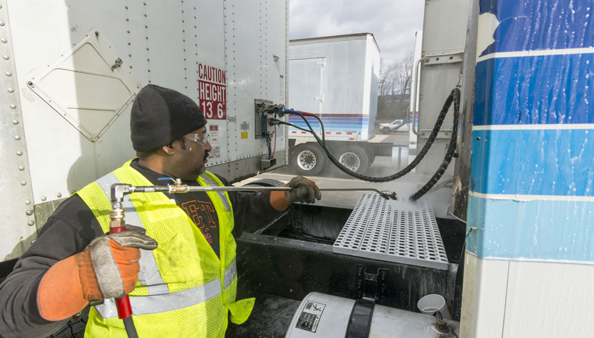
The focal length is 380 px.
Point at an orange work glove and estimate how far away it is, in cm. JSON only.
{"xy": [92, 274], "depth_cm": 85.4}
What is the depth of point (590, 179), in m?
0.68
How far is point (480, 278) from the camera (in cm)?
73.7
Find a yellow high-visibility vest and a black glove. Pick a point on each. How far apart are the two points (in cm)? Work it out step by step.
Yellow high-visibility vest: at (171, 267), depth ≈ 106.0 cm
Black glove: at (302, 190), depth ≈ 155.1 cm
Difference across the image ≈ 41.2 cm
Depth difference = 155.1 − 106.0 = 49.1 cm
Total distance = √(difference across the image² + depth difference²) = √(41.2² + 49.1²) = 64.1 cm
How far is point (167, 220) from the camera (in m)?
1.08
